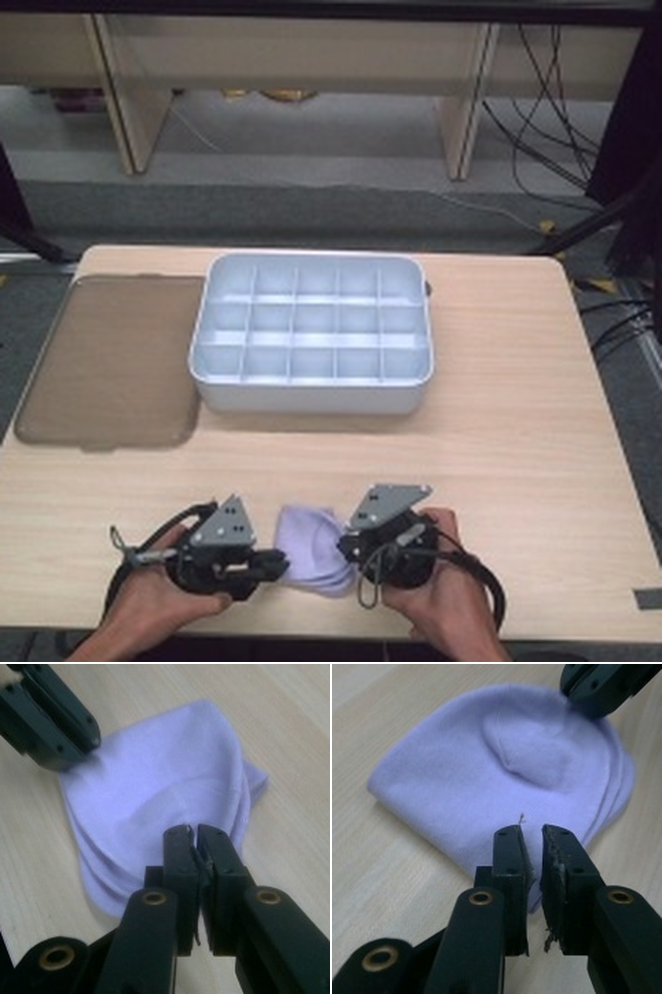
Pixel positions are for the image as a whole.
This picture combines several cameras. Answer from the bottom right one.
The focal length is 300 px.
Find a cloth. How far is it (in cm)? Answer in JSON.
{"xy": [519, 767], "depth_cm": 12.3}
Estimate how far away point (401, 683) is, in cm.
17.2
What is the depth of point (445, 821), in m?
0.11
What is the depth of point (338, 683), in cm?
16.4
